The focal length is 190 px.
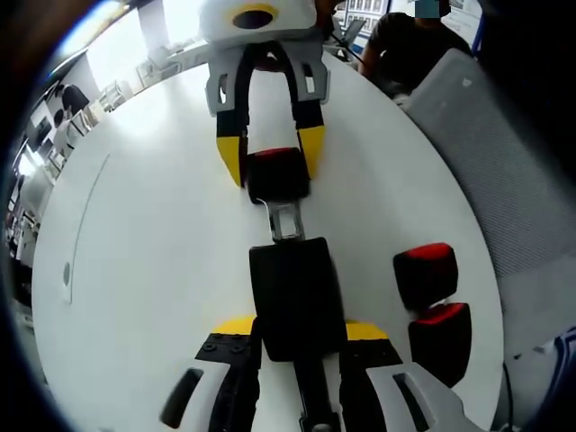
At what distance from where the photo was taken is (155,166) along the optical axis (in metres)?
0.18

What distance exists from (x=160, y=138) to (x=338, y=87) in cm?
30.4

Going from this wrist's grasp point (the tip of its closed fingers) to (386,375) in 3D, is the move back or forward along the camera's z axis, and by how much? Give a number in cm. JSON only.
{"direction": "back", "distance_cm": 6.8}

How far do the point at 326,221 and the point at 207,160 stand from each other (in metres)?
0.14

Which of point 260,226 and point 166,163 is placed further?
point 166,163

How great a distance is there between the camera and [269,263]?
10.9cm

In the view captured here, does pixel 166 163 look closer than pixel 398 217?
No

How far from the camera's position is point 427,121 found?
0.22 metres

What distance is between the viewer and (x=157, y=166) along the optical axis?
0.18 m

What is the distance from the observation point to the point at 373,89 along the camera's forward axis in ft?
0.89

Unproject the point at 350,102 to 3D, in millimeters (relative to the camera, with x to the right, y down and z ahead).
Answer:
(83, -196, 239)

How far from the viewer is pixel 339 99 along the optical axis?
24.1cm

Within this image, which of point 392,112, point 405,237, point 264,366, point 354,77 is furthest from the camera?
point 354,77

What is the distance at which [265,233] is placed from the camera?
0.15 m

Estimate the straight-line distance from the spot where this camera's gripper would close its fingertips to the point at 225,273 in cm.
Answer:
6.5

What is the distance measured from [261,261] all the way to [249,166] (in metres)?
0.09

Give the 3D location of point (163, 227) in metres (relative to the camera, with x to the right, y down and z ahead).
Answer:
(-0.126, -0.002, 0.149)

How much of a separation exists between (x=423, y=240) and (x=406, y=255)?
1.74 inches

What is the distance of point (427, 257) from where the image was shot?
0.362ft

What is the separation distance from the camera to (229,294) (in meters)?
0.13

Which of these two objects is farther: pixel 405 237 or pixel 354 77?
pixel 354 77

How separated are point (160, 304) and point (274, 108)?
0.867 ft

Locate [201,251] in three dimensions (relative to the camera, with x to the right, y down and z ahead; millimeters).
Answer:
(-78, 18, 141)

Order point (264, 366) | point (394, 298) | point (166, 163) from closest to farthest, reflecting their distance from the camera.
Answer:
point (264, 366) → point (394, 298) → point (166, 163)

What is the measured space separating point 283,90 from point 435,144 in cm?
25.9

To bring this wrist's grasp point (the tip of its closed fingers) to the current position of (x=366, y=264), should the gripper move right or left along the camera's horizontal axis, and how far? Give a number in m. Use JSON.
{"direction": "right", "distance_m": 0.050}

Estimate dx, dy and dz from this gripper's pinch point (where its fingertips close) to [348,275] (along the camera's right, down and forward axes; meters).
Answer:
(0.035, -0.024, 0.020)
